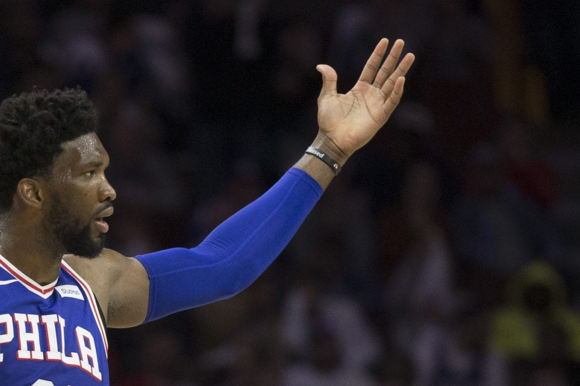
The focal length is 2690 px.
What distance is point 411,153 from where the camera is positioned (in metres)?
20.8

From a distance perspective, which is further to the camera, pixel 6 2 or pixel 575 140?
pixel 575 140

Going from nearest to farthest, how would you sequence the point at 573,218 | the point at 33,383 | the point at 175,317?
1. the point at 33,383
2. the point at 175,317
3. the point at 573,218

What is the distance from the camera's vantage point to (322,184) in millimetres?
8481

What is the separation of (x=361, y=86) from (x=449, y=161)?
41.3ft

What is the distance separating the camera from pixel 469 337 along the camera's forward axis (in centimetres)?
1827

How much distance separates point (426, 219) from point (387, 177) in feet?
3.08

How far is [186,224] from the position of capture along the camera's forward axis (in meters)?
19.2

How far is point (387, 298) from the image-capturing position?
19.3 metres

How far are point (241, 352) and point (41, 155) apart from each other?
1032cm

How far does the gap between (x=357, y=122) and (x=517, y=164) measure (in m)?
13.1

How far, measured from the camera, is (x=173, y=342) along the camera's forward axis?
686 inches

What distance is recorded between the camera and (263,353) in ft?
57.5

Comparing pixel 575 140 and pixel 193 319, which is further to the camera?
pixel 575 140

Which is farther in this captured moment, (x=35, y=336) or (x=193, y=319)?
(x=193, y=319)

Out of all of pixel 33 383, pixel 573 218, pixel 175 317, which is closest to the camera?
pixel 33 383

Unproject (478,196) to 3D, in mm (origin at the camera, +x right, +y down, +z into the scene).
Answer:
(1427, 29, 20395)

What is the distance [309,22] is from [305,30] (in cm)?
301

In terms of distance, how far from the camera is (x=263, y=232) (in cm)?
827

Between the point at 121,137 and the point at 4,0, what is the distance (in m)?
1.97

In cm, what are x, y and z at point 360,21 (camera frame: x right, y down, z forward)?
(57, -139, 2176)

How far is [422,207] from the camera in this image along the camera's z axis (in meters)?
19.6

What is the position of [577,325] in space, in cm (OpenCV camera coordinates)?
(206, 95, 1939)
